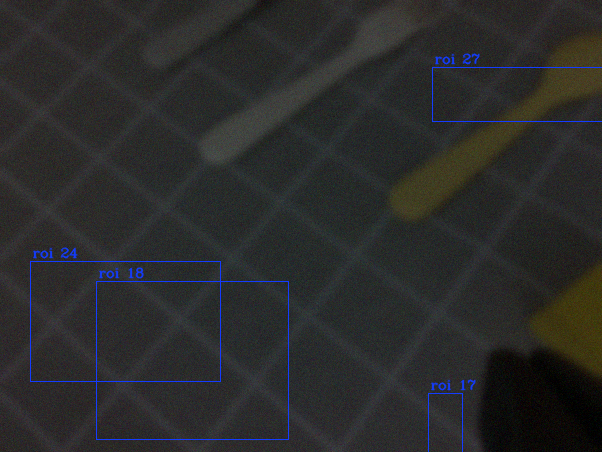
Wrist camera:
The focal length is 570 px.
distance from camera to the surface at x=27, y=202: 12.0 inches
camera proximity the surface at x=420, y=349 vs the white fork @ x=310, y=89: the surface at x=420, y=349
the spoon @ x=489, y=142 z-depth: 11.5 inches
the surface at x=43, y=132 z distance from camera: 12.6 inches
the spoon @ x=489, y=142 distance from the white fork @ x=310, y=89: 3.8 inches
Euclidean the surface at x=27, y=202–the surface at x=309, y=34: 7.2 inches
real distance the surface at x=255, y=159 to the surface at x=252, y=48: 2.8 inches
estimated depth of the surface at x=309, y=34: 13.0 inches
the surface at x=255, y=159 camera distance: 12.0 inches
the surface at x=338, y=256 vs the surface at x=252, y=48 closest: the surface at x=338, y=256
